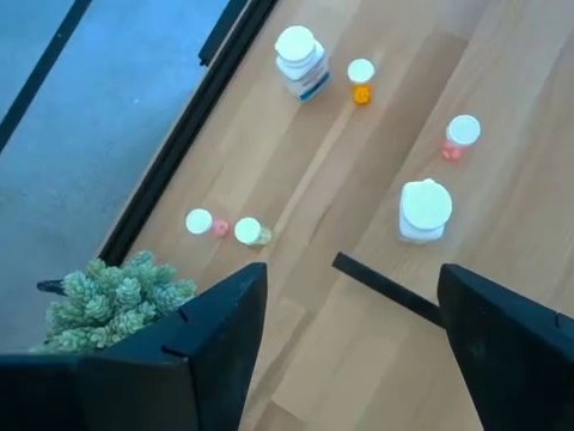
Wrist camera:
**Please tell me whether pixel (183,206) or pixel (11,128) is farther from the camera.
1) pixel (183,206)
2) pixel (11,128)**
2

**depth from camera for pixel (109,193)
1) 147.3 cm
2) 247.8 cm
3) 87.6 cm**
1

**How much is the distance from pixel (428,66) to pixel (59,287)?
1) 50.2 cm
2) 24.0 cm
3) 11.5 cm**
1

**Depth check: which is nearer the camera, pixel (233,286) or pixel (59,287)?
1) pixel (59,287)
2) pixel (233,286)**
2

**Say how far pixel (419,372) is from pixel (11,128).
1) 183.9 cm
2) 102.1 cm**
1

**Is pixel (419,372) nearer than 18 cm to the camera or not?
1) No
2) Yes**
1

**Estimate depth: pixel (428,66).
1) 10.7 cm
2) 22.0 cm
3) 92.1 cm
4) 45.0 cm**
4

